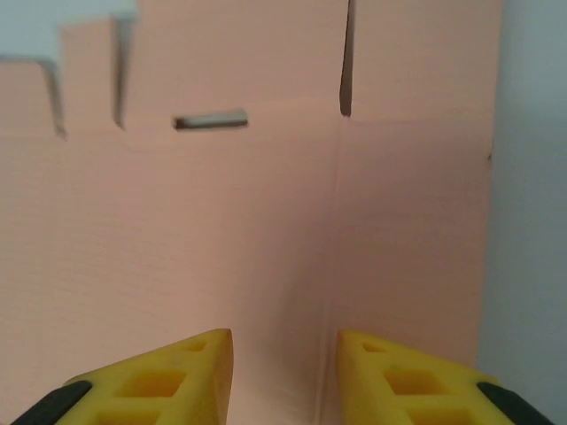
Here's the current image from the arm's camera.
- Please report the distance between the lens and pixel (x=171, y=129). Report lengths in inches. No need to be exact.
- 5 in
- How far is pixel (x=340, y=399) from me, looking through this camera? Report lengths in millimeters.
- 91 mm
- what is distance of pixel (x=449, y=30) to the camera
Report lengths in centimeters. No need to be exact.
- 9 cm
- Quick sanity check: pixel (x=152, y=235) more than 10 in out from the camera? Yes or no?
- No
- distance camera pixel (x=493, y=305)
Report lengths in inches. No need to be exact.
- 3 in
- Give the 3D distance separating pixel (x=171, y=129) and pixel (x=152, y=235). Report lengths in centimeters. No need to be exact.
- 4 cm
